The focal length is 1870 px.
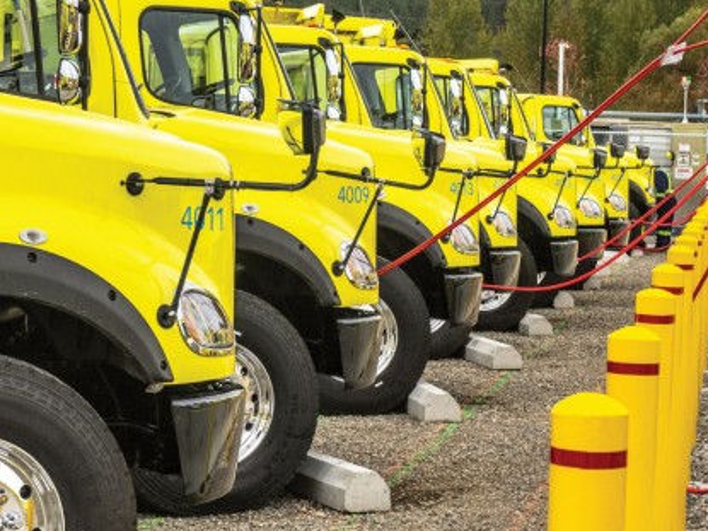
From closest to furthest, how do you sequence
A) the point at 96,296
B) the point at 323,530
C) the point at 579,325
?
the point at 96,296
the point at 323,530
the point at 579,325

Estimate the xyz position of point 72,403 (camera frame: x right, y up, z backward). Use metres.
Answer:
(-0.84, -0.41, -5.56)

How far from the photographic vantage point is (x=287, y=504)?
884cm

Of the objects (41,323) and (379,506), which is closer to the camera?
(41,323)

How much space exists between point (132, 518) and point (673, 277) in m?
2.99

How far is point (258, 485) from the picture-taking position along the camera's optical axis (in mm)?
8510

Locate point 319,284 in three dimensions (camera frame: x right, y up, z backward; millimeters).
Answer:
(-175, -95, -9533)

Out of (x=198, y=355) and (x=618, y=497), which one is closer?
(x=618, y=497)

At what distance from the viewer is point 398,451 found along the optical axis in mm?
10426

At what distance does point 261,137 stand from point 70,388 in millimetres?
4221

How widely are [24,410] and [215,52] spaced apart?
529 cm

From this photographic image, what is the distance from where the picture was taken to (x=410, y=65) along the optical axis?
16051 millimetres

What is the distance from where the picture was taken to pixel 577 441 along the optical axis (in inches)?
153

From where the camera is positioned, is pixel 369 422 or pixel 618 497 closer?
pixel 618 497

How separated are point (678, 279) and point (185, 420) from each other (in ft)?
8.51

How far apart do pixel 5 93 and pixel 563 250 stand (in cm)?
1132

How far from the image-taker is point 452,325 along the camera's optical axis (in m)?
12.8

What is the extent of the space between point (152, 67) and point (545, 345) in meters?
6.77

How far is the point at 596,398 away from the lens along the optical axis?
405 centimetres

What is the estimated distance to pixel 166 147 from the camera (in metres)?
6.28

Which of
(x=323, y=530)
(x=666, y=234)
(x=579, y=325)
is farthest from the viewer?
(x=666, y=234)

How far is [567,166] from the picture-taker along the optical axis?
19.8m

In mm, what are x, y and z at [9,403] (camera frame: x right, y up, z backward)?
(-1002, -402, -5411)
